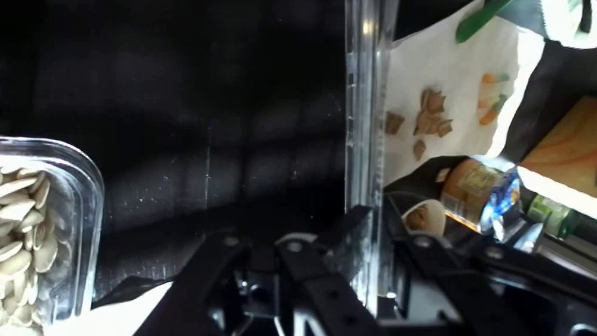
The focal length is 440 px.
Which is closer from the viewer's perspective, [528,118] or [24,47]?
[24,47]

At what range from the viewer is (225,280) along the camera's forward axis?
10.7cm

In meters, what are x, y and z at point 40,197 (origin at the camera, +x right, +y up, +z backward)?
(-0.124, -0.014, -0.206)

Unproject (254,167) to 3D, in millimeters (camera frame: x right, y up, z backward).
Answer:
(-36, 1, -350)

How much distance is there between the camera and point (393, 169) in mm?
463

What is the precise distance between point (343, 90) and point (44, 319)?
273mm

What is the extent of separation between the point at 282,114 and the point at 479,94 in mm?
276

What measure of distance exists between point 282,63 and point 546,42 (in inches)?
16.92

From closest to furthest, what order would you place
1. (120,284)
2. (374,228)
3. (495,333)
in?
(495,333) → (374,228) → (120,284)

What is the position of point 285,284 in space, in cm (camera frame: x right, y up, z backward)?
(-0.3, -3.0, -11.0)

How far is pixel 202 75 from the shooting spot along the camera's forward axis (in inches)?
11.35

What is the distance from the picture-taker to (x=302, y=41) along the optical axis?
32.9 cm

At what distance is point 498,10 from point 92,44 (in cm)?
40.4

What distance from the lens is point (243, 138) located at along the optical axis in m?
0.331

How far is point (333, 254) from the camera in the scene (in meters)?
0.128

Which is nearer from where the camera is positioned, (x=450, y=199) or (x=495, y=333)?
(x=495, y=333)

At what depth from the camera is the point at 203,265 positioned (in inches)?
4.37

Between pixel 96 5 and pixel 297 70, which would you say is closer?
pixel 96 5

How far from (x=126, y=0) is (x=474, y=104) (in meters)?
0.403

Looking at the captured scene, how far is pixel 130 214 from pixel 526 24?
48.1cm

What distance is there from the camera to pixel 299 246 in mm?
122

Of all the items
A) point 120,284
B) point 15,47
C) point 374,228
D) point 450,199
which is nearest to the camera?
point 374,228

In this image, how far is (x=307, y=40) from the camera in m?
0.332
